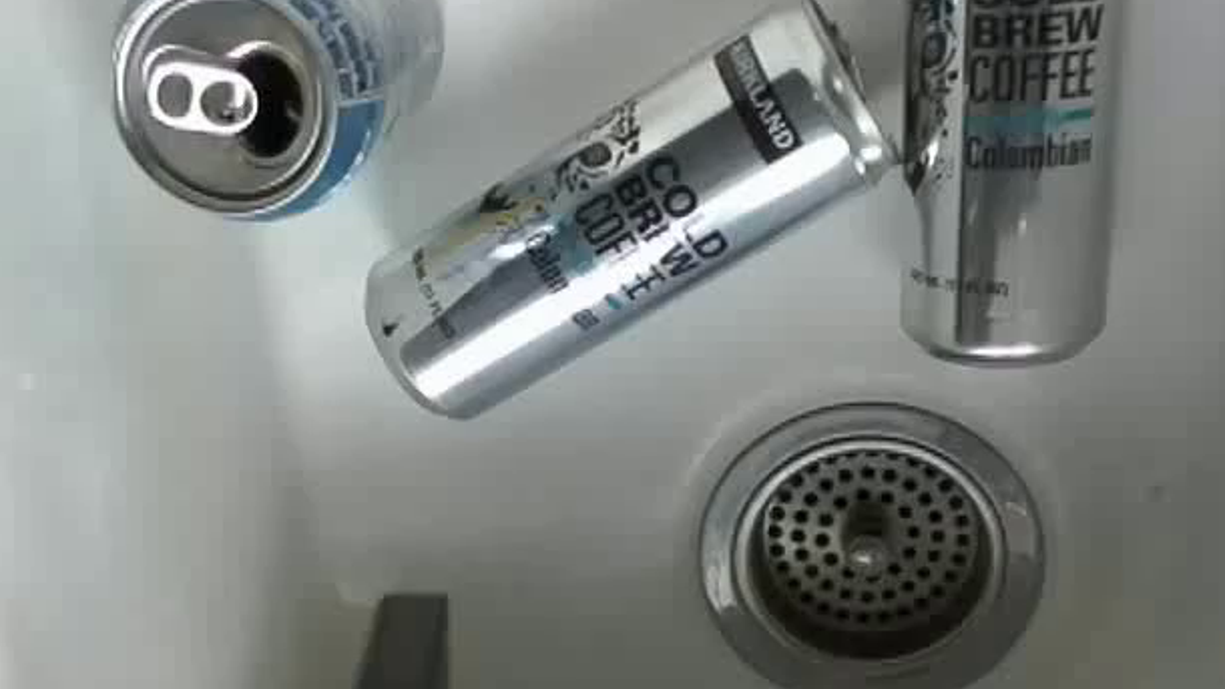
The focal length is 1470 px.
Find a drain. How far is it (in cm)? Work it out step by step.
Location: (870, 553)
Endpoints: (701, 555), (1041, 555)
Span in pixels = 1041 - 701 = 340 px
True span ~ 11.4 cm
Depth = focal length * true span / span in pixels = 1470 * 11.4 / 340 = 49.3 cm
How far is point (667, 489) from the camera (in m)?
0.509
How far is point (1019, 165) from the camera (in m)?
0.390
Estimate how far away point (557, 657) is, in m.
0.534
